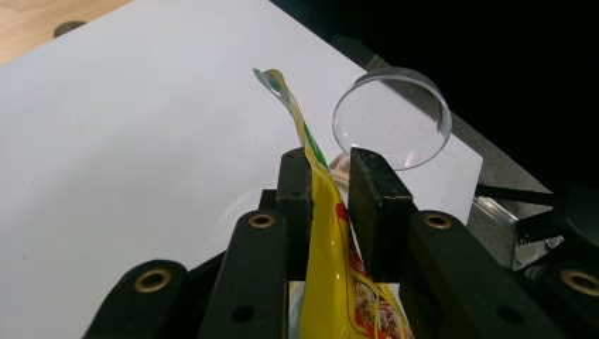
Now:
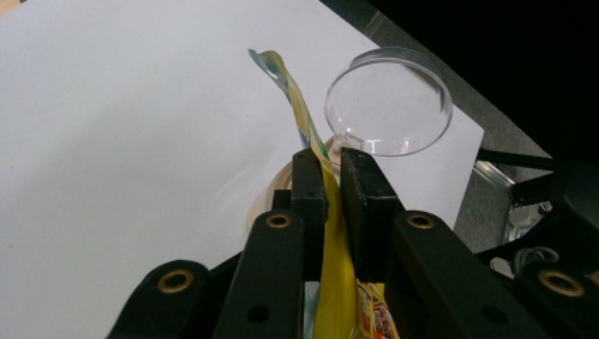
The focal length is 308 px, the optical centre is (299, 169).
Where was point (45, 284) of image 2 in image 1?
[54, 296]
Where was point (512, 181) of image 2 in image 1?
[515, 218]
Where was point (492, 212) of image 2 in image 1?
[497, 249]
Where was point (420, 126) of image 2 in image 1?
[421, 140]
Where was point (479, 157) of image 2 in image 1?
[480, 191]
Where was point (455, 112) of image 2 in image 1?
[454, 141]
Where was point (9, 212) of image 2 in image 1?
[25, 224]
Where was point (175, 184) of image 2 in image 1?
[186, 201]
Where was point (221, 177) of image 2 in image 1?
[230, 196]
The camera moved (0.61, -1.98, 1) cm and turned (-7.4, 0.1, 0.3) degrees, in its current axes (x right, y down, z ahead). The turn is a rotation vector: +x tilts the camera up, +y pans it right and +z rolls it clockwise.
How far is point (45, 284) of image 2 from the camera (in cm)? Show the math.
Match in image 1: (54, 296)
Lens distortion: small
With the camera's turn undone = (54, 296) rotated by (7.4, -0.1, -0.3) degrees = (64, 253)
Parallax in y = 253 − 284 = -31 px
Pixels from centre = 253 − 169 = 84 px
Depth = (focal length × move down − pixels from centre × move ahead) ÷ parallax = (308 × (-1.98) − 84 × 1) ÷ (-31) = (-609.84 − 84) ÷ (-31) = -693.84 ÷ (-31) = 22.4 cm
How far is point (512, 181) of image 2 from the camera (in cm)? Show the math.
Match in image 1: (515, 218)
Lens distortion: small
With the camera's turn undone = (515, 218) rotated by (7.4, -0.1, -0.3) degrees = (512, 177)
Parallax in y = 177 − 181 = -4 px, too small to triangulate
Depth by eye ≈ 139.4 cm
